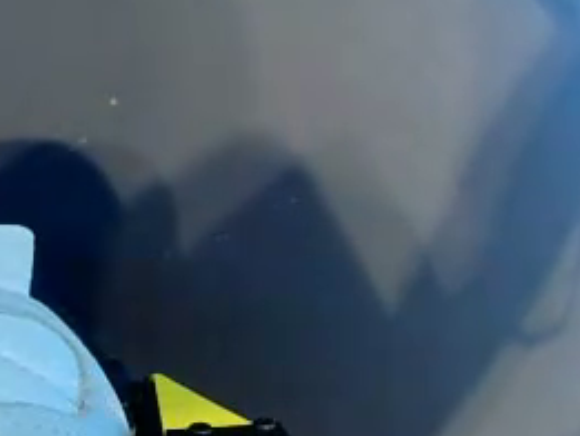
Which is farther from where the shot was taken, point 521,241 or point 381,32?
point 521,241

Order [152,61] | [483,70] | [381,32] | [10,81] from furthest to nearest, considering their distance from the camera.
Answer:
[483,70]
[381,32]
[152,61]
[10,81]

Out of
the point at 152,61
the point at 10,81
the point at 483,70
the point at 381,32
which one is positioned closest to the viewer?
the point at 10,81

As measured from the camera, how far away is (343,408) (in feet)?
0.625

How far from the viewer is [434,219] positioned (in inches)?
8.52

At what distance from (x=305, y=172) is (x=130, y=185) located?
2.72 inches

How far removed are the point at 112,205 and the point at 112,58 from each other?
54 millimetres

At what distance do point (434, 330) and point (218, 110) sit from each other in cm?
14.1

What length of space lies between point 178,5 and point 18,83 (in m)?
0.070

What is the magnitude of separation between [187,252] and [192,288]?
1.3 centimetres

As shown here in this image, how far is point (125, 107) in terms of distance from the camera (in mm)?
156

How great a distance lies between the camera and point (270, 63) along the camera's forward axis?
0.183 m

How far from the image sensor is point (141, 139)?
0.158 metres

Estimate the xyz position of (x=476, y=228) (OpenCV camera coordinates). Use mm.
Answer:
(98, 6, 230)

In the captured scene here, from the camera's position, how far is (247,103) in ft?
0.582

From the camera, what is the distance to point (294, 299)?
0.595 ft

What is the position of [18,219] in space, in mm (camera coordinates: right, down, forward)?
(-89, 1, 138)

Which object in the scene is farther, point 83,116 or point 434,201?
point 434,201

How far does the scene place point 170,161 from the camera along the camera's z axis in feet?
0.533

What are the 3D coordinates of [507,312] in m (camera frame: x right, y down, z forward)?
(0.127, 0.051, 0.241)

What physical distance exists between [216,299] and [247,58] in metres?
0.093

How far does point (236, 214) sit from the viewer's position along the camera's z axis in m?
0.172

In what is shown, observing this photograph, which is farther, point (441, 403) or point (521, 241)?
point (521, 241)
